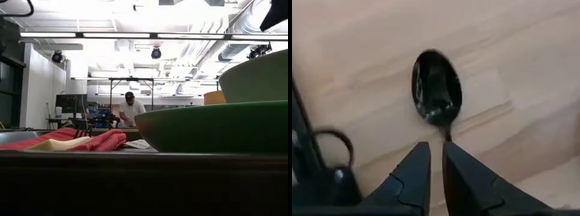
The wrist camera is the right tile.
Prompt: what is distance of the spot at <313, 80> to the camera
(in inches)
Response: Depth: 9.3 inches.

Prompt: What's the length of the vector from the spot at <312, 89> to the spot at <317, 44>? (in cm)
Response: Close to 4.2 centimetres.

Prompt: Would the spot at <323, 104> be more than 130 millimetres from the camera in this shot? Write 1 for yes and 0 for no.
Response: 1

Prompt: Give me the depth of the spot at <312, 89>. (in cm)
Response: 23.5 centimetres.

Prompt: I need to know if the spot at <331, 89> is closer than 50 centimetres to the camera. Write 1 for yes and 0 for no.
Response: 1

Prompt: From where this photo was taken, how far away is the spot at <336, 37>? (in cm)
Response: 24.1 centimetres from the camera.

